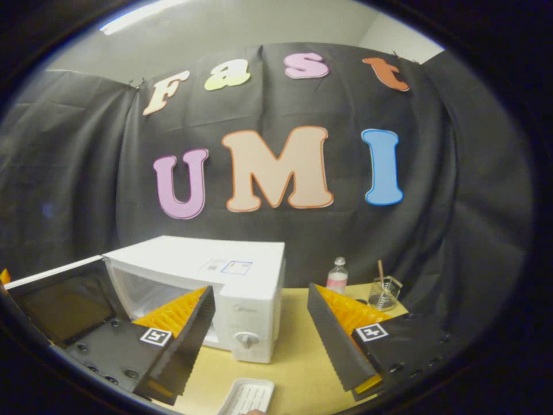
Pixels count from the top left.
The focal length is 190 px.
How far away does the spot at (x=363, y=176) sit from the point where this was shot? Reply in plain English.
=> About 55.4 cm from the camera.
What's the depth to the spot at (x=197, y=170)? Reply in plain English.
=> Somewhere near 62.3 cm.
distance camera the spot at (x=137, y=260)
Reply in plain English.
=> Looks like 28.8 cm.
